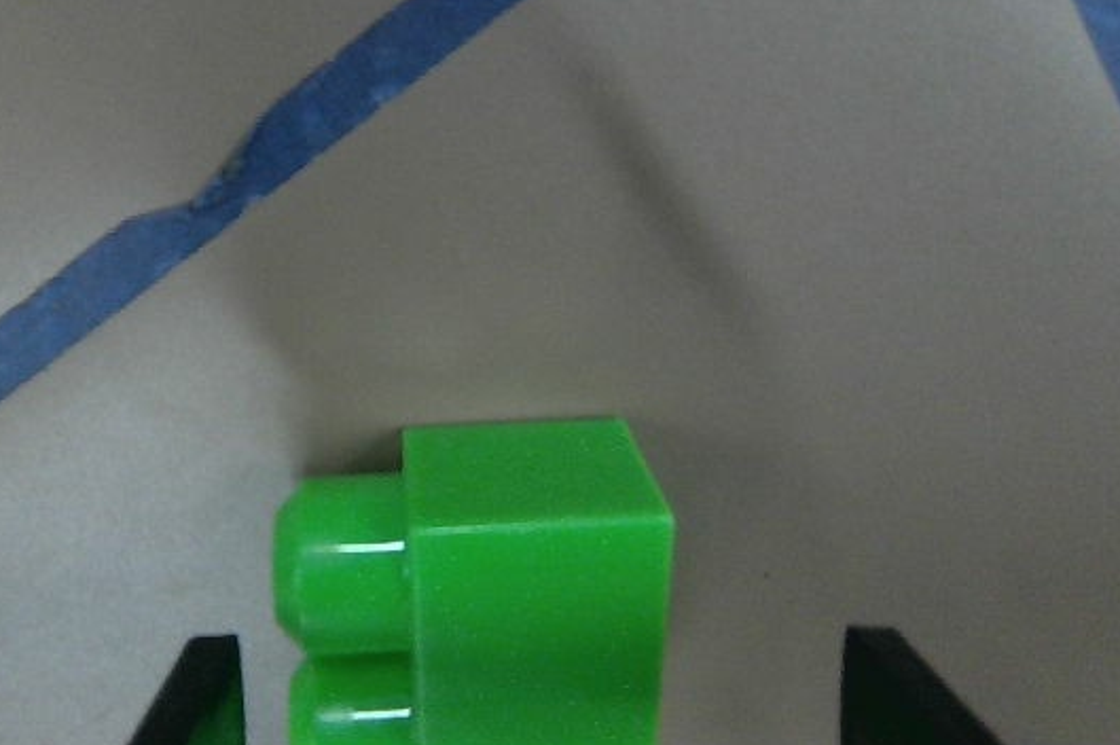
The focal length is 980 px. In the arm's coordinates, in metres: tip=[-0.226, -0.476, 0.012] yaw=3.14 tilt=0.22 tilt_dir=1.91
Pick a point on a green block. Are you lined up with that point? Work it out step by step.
Green block: pixel (481, 619)
Going straight down, the gripper lands at: (538, 659)
Gap right in the picture ≈ -0.010 m
Gap up in the picture ≈ 0.018 m
Picture right, in the arm's axes = (cos(yaw), sin(yaw)) = (cos(3.14), sin(3.14)) = (-1.000, 0.002)
Picture up, in the arm's axes = (-sin(yaw), cos(yaw)) = (-0.002, -1.000)
Move = gap right × picture right + gap up × picture up = -0.010 × (-1.000, 0.002) + 0.018 × (-0.002, -1.000) = (0.010, -0.018) m
New position = tip + move = (-0.226, -0.476) + (0.010, -0.018) = (-0.216, -0.494) m
Distance to move = √(0.010² + (-0.018)²) = 0.021 m
Lined up (within 0.02 m)? 0.021 ≥ 0.02, so no
